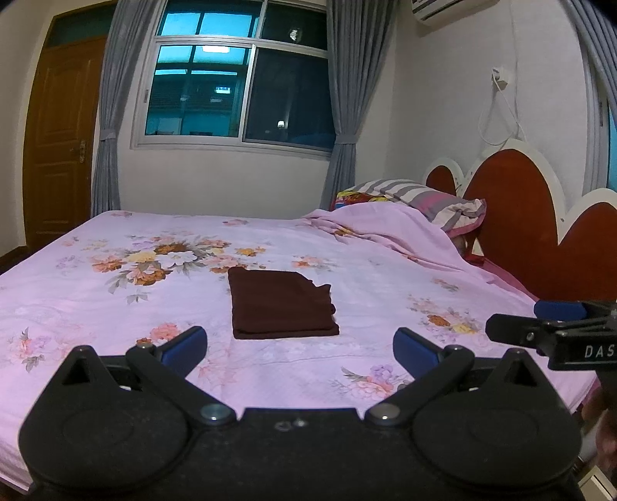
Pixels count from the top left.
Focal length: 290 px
pixel 494,141 observed depth: 114 centimeters
pixel 248,67 depth estimate: 190 centimeters
real distance pixel 256,85 to pixel 356,165: 107 centimeters
depth of pixel 505,59: 92 centimeters
pixel 250,252 observed depth: 96 centimeters
3D distance between pixel 494,141 and pixel 250,252: 133 centimeters
pixel 356,165 vs pixel 111,232 farther: Pixel 356,165
pixel 256,85 observed depth: 197 centimeters
